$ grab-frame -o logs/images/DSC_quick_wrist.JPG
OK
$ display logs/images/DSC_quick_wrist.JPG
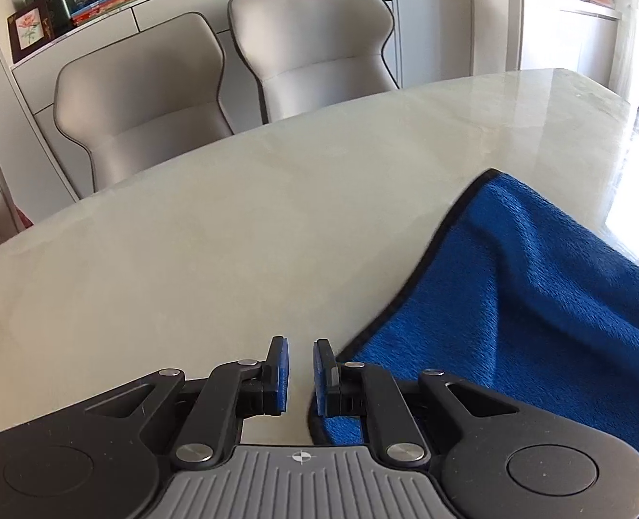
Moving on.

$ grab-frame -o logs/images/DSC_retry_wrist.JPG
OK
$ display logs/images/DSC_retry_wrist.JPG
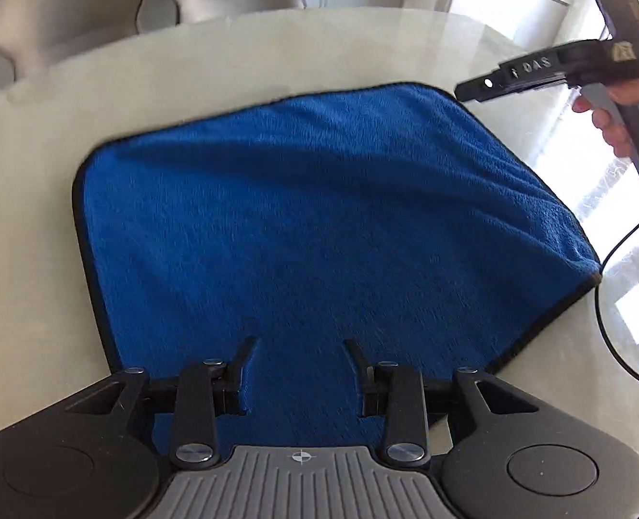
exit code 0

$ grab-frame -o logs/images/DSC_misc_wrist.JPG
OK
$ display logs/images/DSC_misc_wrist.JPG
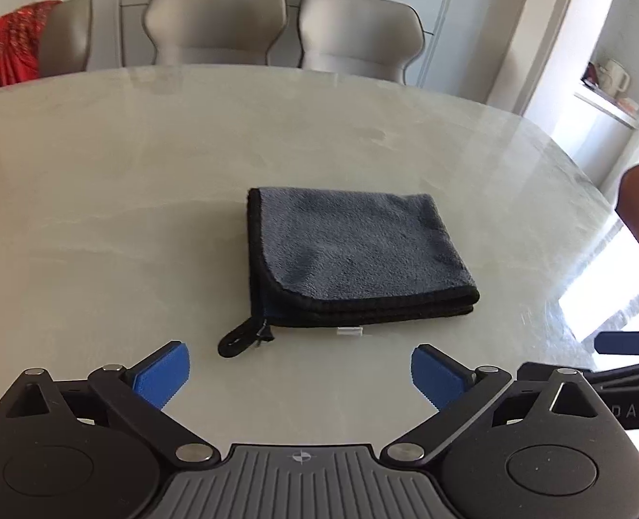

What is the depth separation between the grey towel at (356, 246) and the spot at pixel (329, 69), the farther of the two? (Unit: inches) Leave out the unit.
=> 31.8
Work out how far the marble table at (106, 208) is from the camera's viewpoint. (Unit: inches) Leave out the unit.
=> 11.5
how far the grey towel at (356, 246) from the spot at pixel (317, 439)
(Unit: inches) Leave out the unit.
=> 5.9
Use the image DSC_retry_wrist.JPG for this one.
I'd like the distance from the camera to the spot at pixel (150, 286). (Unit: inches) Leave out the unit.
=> 7.3
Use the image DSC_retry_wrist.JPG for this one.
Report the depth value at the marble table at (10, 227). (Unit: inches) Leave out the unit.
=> 7.7
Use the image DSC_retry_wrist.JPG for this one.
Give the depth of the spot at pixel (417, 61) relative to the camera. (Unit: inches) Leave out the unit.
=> 15.0
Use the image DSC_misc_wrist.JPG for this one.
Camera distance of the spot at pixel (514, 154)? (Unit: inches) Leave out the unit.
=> 21.8
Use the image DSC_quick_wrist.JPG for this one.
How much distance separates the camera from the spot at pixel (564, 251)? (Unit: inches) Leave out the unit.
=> 7.9
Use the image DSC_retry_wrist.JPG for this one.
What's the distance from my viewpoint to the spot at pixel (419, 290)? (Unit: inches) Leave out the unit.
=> 8.0
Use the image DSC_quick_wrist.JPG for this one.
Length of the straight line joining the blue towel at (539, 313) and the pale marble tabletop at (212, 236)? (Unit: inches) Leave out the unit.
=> 10.0
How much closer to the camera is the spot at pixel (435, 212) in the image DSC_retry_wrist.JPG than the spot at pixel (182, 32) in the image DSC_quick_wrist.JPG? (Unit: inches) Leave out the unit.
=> 17.9
